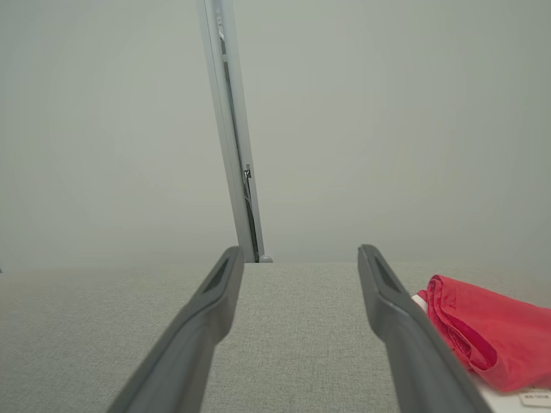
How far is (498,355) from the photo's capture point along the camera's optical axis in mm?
182

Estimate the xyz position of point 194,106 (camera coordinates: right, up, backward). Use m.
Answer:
(-0.187, 0.231, -0.699)

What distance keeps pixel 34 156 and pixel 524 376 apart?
3.633 feet

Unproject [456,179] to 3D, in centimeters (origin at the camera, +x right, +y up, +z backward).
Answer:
(40.5, 6.1, -61.0)

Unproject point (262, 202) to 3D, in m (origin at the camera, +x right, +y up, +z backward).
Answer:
(-0.034, 0.009, -0.745)

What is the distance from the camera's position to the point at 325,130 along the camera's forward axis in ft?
2.147

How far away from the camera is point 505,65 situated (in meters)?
0.533

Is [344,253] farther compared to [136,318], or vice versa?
[344,253]

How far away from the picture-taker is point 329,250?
73.6 centimetres

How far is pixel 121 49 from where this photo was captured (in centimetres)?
69.5

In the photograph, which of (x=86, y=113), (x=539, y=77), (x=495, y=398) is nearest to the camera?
(x=495, y=398)

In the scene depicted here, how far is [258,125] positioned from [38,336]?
1.803ft

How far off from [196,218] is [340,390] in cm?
63.3

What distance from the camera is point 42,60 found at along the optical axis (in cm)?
74.4

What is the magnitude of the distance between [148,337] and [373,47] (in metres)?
0.642

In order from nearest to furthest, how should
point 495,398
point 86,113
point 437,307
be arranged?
point 495,398 → point 437,307 → point 86,113

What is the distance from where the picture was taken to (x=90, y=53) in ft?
2.339

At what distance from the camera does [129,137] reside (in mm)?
755

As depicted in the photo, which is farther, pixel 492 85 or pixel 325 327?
pixel 492 85

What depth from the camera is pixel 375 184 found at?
65.8 centimetres

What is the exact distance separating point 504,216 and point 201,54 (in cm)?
77.1

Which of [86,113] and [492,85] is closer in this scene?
[492,85]

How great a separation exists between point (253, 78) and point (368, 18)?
26.4 cm
